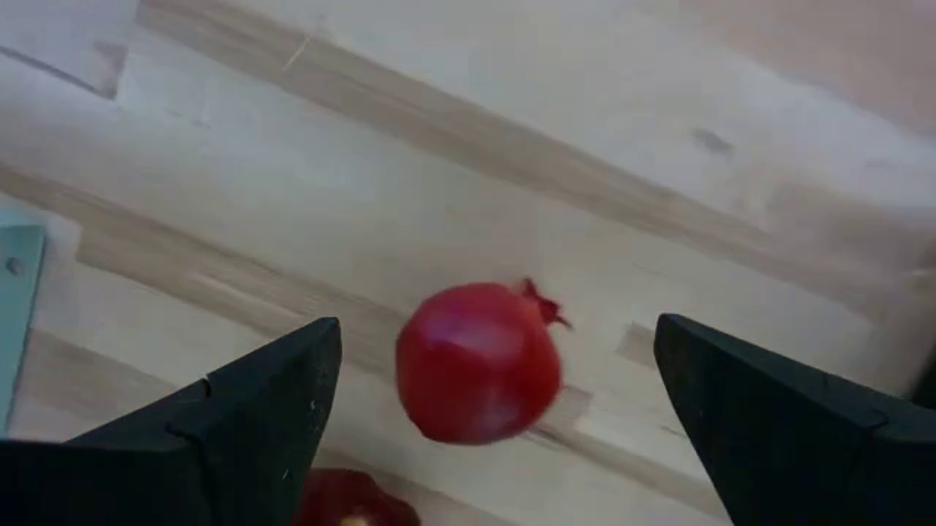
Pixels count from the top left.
Prompt: what correction lines the end effector up with the round red pomegranate-looking toy fruit near (478,363)? horizontal and vertical
A rough figure will do.
Response: 1 centimeter left, 1 centimeter down.

